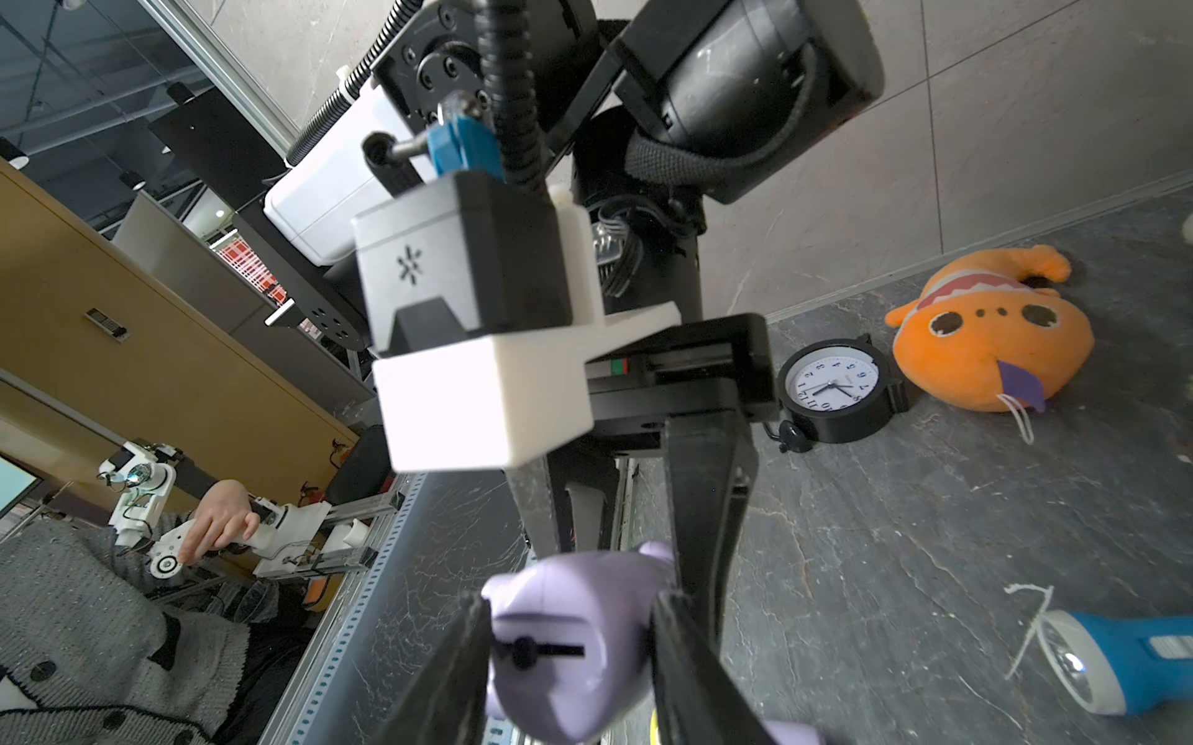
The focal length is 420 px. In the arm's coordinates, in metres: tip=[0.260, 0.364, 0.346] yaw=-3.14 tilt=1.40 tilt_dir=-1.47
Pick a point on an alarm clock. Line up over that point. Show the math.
Alarm clock: at (842, 392)
Where the gripper would land: (590, 622)
Gap right in the image ≈ 0.144 m
Gap up in the image ≈ 0.284 m
Image right, in the arm's axes = (cos(yaw), sin(yaw)) = (cos(-3.14), sin(-3.14)) = (-1.000, -0.002)
Image up, in the arm's axes = (-sin(yaw), cos(yaw)) = (0.002, -1.000)
Move = gap right × image right + gap up × image up = 0.144 × (-1.000, -0.002) + 0.284 × (0.002, -1.000) = (-0.143, -0.284) m
Goal = tip + move = (0.260, 0.364) + (-0.143, -0.284) = (0.117, 0.080) m
Length of the move = √((-0.143)² + (-0.284)²) = 0.318 m
Already lined up (within 0.02 m)? 0.318 ≥ 0.02, so no
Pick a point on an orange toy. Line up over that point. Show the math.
Orange toy: at (991, 337)
Where the gripper would land: (590, 622)
Gap right in the image ≈ 0.237 m
Gap up in the image ≈ 0.231 m
Image right, in the arm's axes = (cos(yaw), sin(yaw)) = (cos(-3.14), sin(-3.14)) = (-1.000, -0.002)
Image up, in the arm's axes = (-sin(yaw), cos(yaw)) = (0.002, -1.000)
Move = gap right × image right + gap up × image up = 0.237 × (-1.000, -0.002) + 0.231 × (0.002, -1.000) = (-0.237, -0.231) m
Goal = tip + move = (0.260, 0.364) + (-0.237, -0.231) = (0.023, 0.133) m
Length of the move = √((-0.237)² + (-0.231)²) = 0.331 m
Already lined up (within 0.02 m)? 0.331 ≥ 0.02, so no
